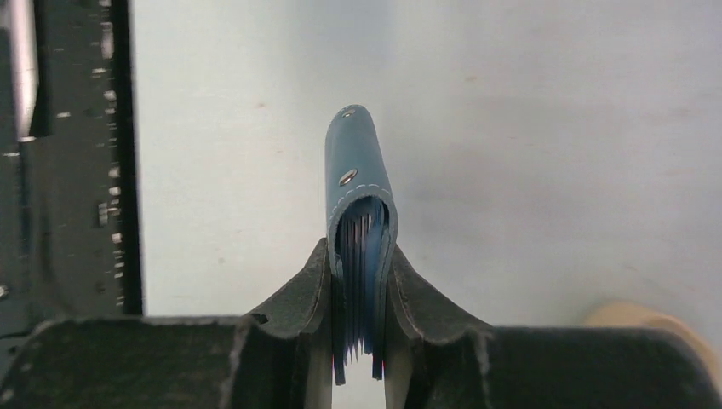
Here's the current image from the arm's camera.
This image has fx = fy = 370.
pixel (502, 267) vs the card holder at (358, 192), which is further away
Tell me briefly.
The farther one is pixel (502, 267).

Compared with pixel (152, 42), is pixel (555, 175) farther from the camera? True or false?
True

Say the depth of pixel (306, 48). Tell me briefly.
It's roughly 27.0 cm from the lens.

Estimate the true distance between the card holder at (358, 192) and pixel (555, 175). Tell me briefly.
Looks like 26.0 cm.

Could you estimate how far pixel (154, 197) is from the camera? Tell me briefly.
Estimated at 26.4 cm.

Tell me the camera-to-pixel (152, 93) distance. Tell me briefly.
That's 25.9 cm.

